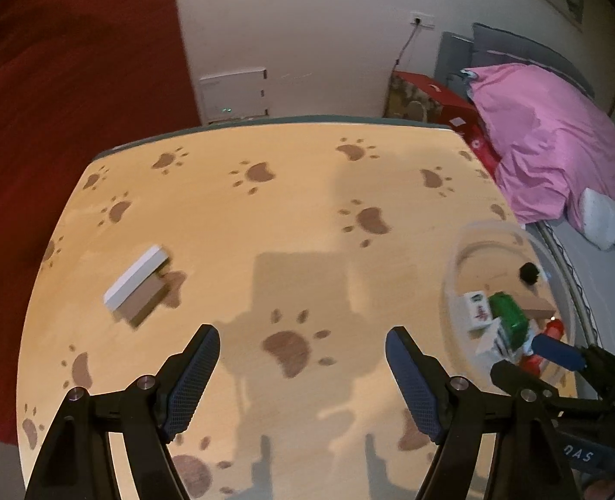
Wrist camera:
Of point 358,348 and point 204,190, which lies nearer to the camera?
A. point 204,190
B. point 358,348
B.
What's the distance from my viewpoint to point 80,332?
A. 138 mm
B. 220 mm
B.
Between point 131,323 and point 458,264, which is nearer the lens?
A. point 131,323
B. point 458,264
A.
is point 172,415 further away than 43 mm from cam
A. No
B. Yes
B.
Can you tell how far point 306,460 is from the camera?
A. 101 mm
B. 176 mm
B.
